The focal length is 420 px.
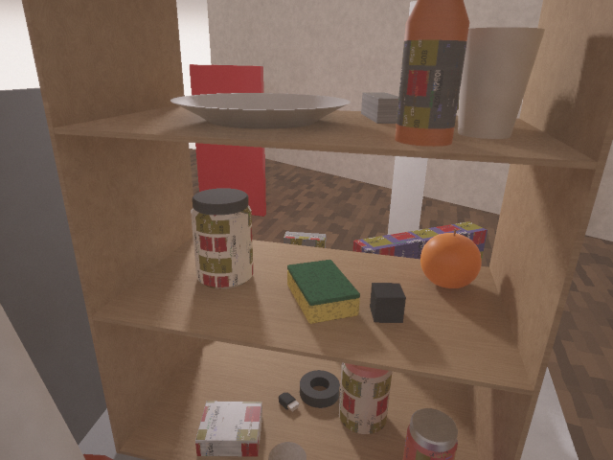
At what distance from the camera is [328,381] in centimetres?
70.3

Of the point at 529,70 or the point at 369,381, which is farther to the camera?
the point at 369,381

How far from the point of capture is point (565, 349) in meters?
1.865

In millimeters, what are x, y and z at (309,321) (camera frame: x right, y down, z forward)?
(4, 108, 499)

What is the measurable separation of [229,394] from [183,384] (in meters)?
0.084

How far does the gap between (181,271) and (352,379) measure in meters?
0.290

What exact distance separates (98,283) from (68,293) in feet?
1.617

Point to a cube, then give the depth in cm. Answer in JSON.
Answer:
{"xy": [387, 303], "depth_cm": 49.6}

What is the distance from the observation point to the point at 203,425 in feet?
1.965

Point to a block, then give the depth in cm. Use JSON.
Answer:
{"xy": [380, 107], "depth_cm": 48.9}

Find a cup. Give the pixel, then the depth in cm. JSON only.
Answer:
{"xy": [495, 79], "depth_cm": 38.5}

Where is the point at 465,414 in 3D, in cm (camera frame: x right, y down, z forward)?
(25.1, 29.1, 66.4)

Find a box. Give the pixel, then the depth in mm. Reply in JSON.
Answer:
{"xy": [230, 428], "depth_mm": 594}

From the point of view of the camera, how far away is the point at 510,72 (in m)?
0.381

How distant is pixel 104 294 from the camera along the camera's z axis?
52.8cm

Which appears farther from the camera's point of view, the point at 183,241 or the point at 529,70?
the point at 183,241

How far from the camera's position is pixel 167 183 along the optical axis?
2.103ft

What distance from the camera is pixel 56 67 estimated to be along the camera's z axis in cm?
42.1

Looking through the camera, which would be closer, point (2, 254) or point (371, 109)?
point (371, 109)

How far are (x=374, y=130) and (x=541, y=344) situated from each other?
0.867 feet

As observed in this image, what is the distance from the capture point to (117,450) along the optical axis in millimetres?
593
